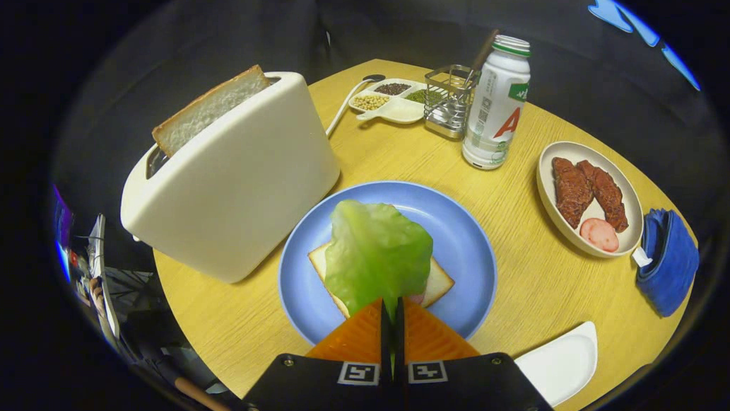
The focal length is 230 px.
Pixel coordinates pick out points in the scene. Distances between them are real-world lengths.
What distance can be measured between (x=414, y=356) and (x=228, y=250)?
0.630ft

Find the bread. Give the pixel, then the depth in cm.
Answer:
(438, 284), 17.4 cm

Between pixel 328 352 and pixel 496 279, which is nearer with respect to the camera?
pixel 328 352

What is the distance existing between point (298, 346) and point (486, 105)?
0.345 metres

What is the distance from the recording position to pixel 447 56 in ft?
1.393

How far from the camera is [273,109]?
15.4cm

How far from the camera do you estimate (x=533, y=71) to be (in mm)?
306

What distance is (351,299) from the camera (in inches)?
5.67

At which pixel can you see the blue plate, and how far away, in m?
[461, 239], 0.203 m

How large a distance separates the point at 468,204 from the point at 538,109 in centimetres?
36.2

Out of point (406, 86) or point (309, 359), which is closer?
point (309, 359)

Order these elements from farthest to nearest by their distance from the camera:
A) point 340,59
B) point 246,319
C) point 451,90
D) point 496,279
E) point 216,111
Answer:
point 340,59 → point 451,90 → point 246,319 → point 496,279 → point 216,111

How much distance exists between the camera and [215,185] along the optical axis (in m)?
0.148

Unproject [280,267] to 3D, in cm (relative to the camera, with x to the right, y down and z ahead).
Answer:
(-8.0, 6.6, 19.7)

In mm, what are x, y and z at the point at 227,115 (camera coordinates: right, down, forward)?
(-107, -76, 135)

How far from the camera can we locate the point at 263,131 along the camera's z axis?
0.521ft

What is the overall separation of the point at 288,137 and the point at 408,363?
7.73 inches

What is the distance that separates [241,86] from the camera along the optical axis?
0.471 feet

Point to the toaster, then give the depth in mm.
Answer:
(239, 172), 161 mm

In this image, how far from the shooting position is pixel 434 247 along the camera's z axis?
0.207 m
